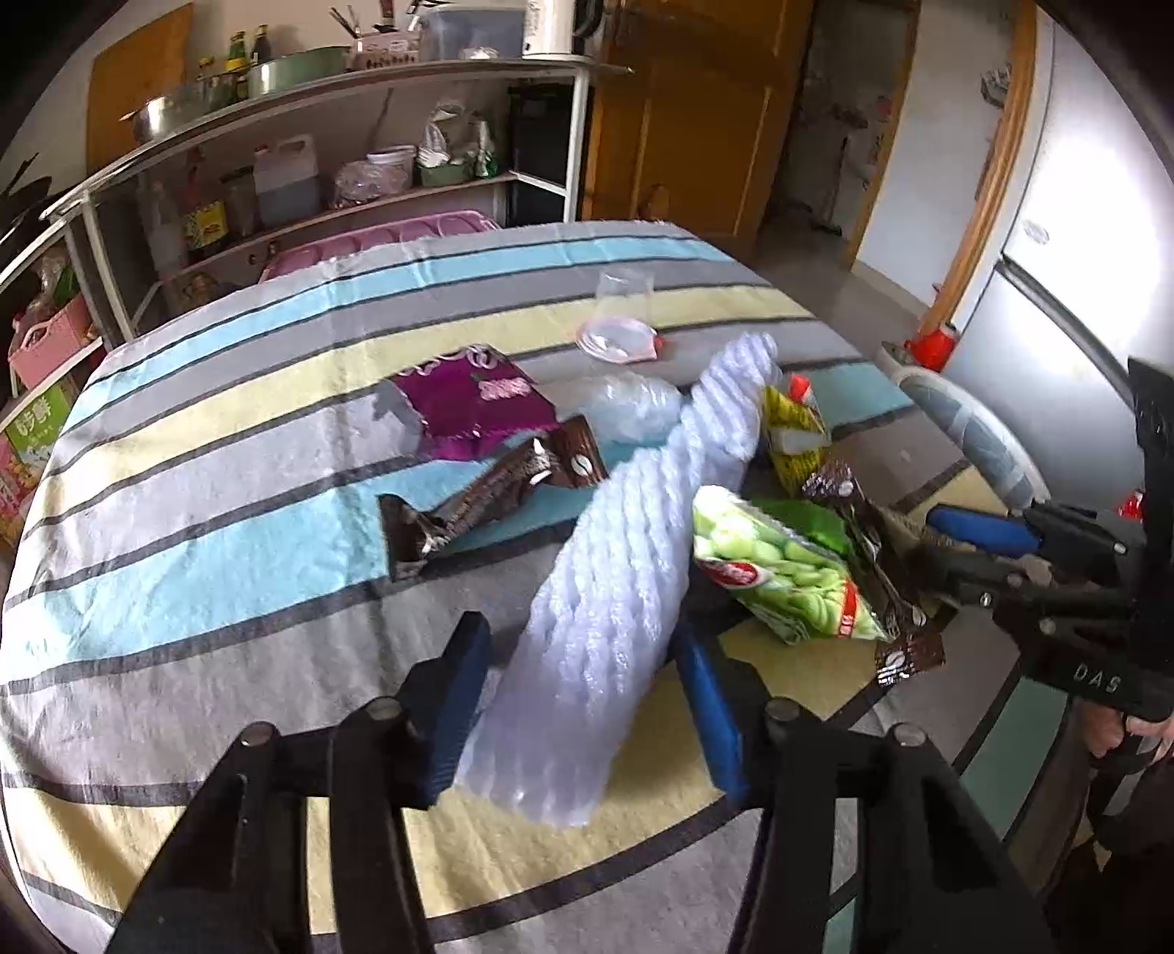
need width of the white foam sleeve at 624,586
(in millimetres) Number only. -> 33
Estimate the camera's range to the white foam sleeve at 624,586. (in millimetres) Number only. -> 108
